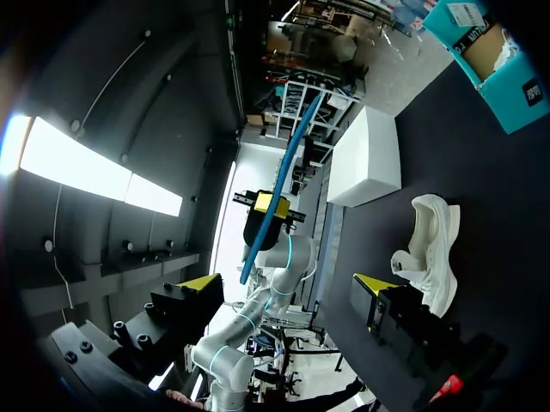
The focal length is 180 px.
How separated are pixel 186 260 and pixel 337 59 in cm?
649.3

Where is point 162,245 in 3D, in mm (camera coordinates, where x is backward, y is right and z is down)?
(-3231, -2747, 743)

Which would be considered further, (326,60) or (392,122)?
(326,60)

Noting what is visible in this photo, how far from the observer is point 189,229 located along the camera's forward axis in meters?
4.582

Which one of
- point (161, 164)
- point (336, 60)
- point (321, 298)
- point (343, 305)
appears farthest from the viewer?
point (336, 60)

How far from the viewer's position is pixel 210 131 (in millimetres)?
4468

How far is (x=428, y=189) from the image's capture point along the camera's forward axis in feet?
1.245

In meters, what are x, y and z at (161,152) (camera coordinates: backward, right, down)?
(-2.596, -2.332, -1.085)

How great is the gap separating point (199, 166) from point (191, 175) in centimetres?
48.1

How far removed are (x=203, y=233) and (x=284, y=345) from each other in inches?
157.80

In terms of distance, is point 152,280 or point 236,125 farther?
point 236,125

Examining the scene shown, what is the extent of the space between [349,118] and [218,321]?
619.1cm

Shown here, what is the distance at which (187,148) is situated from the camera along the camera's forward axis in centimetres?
354.8

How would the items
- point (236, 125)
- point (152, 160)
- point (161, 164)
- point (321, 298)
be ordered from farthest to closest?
point (236, 125) > point (161, 164) > point (152, 160) > point (321, 298)

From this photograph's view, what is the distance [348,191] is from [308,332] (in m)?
2.296

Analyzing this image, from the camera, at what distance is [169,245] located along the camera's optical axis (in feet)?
11.342

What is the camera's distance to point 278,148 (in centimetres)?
505.8

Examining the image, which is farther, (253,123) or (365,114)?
(253,123)

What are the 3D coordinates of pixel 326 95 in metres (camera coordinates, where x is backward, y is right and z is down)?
(-3.255, 0.822, -2.491)

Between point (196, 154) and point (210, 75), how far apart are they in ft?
6.833

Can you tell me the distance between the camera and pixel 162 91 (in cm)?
194.0

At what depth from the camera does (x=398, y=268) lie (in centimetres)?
27.4

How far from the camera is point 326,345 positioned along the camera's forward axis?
1626 millimetres
